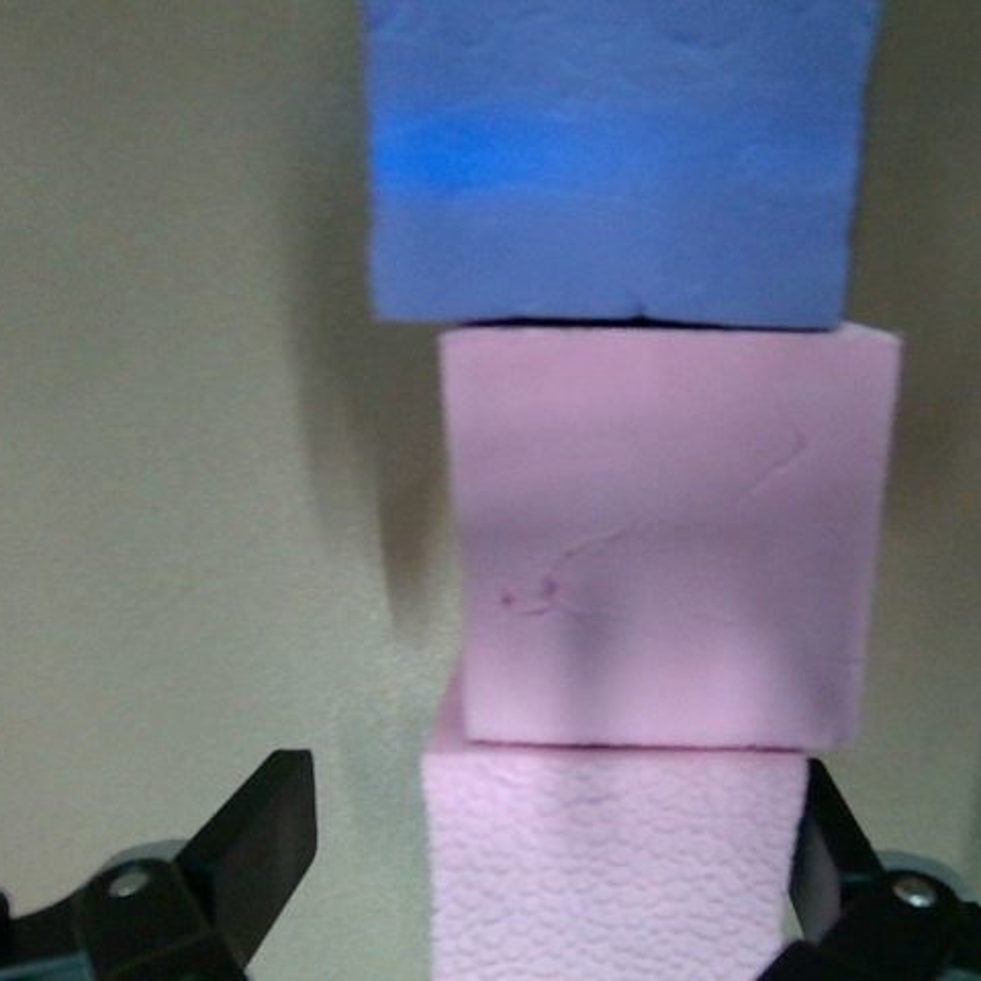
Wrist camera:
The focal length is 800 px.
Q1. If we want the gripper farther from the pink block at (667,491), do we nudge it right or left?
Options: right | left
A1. left

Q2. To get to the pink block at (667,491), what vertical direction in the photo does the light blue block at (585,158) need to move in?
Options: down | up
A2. down

